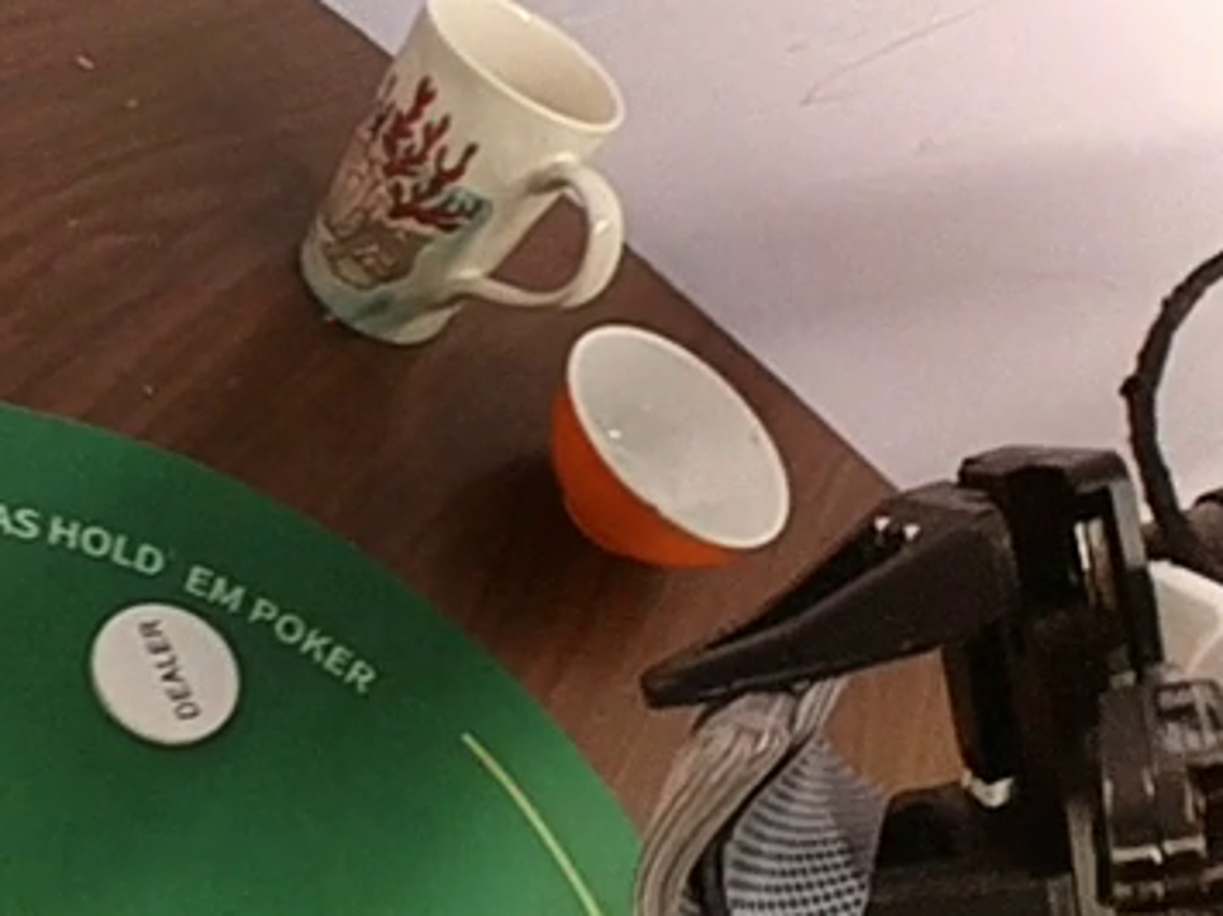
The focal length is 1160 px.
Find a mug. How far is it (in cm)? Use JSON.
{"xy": [484, 129], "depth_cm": 42.0}
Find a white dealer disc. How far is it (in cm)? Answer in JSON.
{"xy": [160, 662], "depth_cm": 34.8}
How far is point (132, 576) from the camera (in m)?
0.364
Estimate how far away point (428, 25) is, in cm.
41.8
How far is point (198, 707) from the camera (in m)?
0.346
